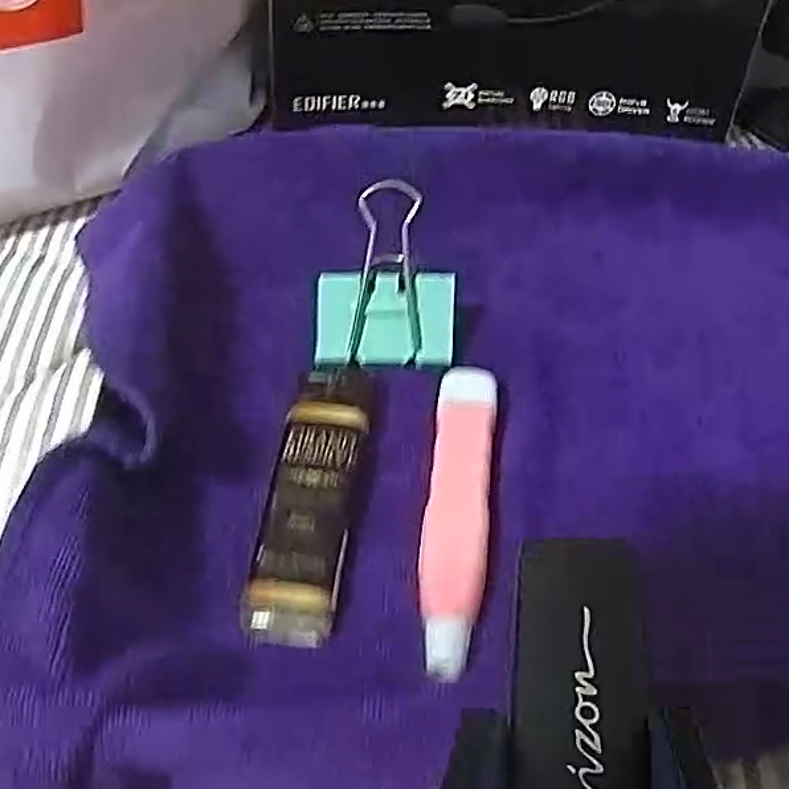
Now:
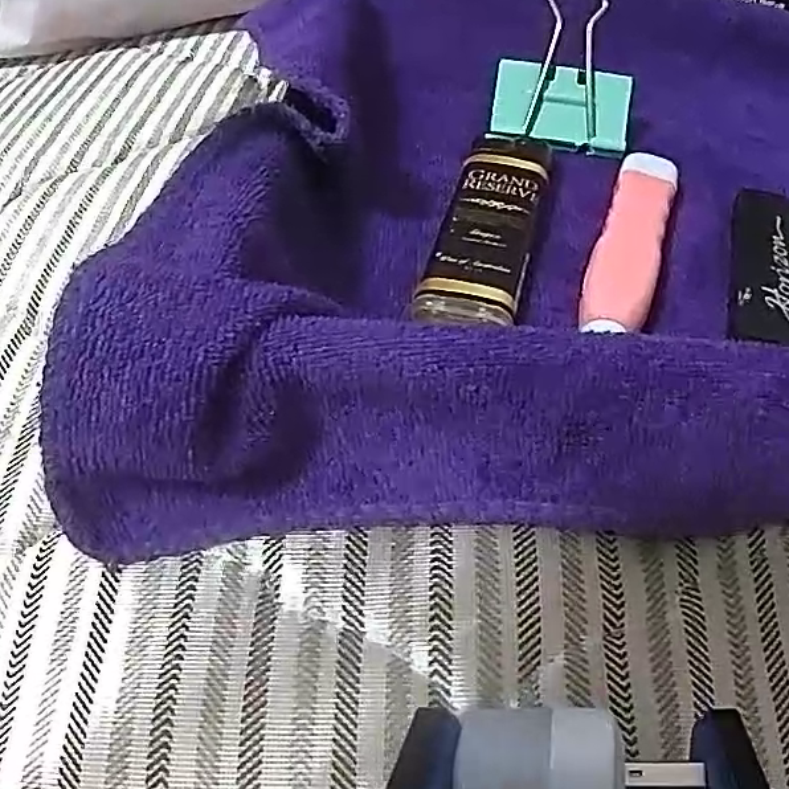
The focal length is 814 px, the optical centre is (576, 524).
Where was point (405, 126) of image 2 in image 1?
[236, 356]
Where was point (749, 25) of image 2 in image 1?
[591, 163]
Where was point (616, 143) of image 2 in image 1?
[442, 353]
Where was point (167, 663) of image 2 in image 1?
out of view
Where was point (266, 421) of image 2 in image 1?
out of view
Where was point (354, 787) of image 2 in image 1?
out of view
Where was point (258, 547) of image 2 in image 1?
out of view
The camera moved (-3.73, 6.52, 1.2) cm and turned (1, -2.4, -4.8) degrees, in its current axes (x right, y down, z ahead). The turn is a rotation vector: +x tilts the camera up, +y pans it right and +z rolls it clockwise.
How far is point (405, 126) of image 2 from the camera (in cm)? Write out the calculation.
In image 1: (236, 356)
Lens distortion: too large to triangulate
Estimated depth ≈ 22.2 cm
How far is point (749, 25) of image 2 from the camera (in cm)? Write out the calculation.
In image 1: (591, 163)
Lens distortion: too large to triangulate
Estimated depth ≈ 26.3 cm
